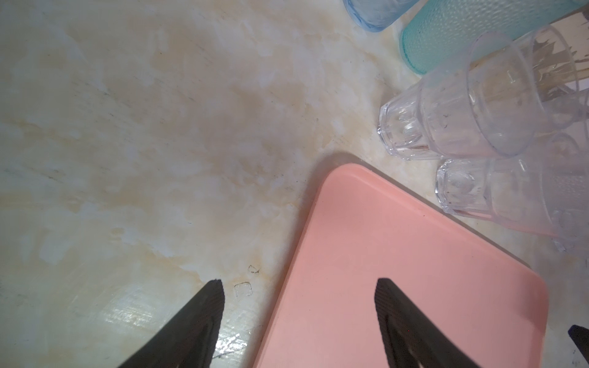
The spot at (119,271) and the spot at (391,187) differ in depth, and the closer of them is the spot at (119,271).
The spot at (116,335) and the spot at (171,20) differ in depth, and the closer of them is the spot at (116,335).
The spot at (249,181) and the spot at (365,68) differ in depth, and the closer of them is the spot at (249,181).
